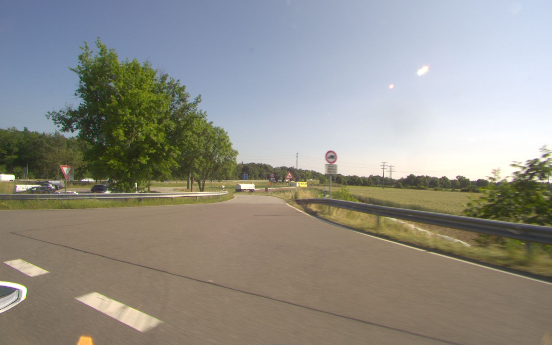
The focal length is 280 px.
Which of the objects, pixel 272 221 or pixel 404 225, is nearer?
pixel 272 221

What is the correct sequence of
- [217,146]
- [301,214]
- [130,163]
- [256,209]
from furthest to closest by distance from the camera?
1. [217,146]
2. [130,163]
3. [256,209]
4. [301,214]

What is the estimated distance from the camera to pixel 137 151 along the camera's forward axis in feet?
73.1

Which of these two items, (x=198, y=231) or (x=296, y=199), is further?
(x=296, y=199)

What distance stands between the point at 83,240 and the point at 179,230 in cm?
233

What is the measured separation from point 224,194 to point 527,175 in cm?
2307

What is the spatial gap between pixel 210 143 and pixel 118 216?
2280cm

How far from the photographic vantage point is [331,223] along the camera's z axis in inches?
398

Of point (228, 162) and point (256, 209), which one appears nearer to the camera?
point (256, 209)

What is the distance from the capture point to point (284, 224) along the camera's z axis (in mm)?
9781

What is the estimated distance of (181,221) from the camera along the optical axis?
10.3 m

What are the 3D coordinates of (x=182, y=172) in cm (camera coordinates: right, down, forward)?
(-1249, -71, 3742)

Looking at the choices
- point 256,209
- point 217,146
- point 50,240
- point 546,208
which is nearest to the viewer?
point 50,240

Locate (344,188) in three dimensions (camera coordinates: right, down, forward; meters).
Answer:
(5.26, 0.80, 21.75)

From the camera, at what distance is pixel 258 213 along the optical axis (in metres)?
13.1

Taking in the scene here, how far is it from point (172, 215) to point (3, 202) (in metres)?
10.0

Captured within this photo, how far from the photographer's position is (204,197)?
21.5 m

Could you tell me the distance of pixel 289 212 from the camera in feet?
44.5

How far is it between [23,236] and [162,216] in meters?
4.73

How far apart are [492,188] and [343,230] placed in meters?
6.52

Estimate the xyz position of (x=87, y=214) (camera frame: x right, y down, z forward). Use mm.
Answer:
(-8137, 1534, 12151)

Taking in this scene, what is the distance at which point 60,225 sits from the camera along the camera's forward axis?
928cm

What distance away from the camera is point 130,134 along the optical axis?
19.5 meters
